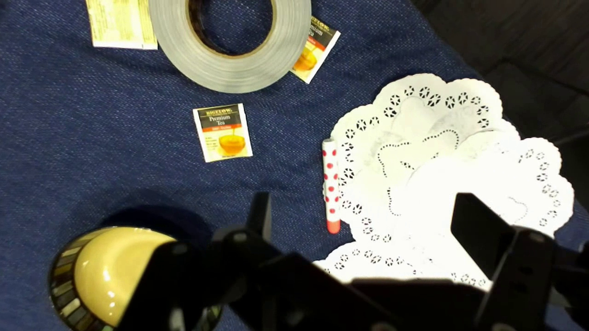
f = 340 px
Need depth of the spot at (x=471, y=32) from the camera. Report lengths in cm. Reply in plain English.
Along the camera's viewing axis, the spot at (x=471, y=32) is 109.9 cm out.
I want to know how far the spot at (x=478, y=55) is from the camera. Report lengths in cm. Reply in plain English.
The camera is separated from the spot at (x=478, y=55) by 112.8 cm.
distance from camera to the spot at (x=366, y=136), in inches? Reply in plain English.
Seen from the camera, the spot at (x=366, y=136) lies at a depth of 16.0 in.
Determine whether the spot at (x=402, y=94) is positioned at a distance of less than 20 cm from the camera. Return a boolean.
false
